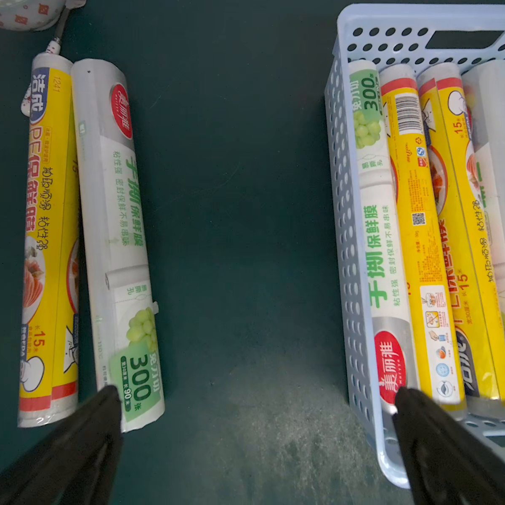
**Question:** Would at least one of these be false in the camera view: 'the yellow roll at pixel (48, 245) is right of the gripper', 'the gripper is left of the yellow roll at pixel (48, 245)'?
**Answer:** yes

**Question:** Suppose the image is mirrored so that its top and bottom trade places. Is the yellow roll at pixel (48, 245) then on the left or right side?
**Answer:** left

